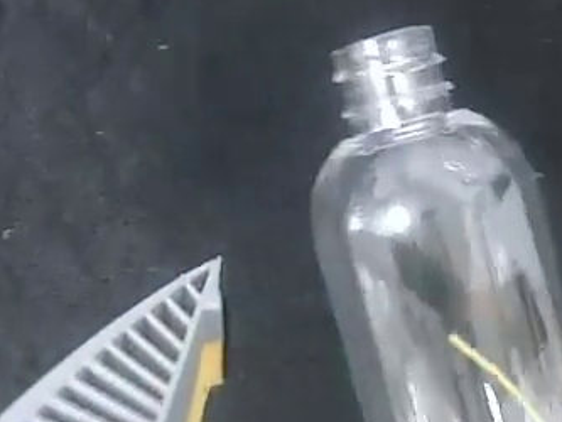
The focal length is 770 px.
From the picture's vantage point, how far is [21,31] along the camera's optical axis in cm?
16.9

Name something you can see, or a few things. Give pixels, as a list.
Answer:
- bottle (421, 203)

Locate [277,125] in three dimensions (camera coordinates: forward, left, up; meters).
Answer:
(0.167, 0.001, 0.019)

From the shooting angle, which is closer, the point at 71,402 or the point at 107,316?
the point at 71,402

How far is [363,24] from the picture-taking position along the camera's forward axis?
167 mm

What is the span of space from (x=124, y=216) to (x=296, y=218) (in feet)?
0.12

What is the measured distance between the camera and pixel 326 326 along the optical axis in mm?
169

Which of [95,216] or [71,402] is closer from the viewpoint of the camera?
[71,402]

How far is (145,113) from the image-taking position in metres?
0.17

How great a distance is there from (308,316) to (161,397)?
0.231 feet

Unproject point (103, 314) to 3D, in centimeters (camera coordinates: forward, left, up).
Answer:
(17.0, 3.8, -2.2)

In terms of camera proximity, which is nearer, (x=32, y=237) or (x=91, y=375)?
(x=91, y=375)

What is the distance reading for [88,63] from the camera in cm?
16.8

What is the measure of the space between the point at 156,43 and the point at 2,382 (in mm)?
81

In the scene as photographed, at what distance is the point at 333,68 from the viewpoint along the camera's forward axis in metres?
0.17

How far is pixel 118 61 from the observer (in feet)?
0.55

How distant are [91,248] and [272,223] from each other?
0.130 ft

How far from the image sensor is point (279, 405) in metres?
0.17
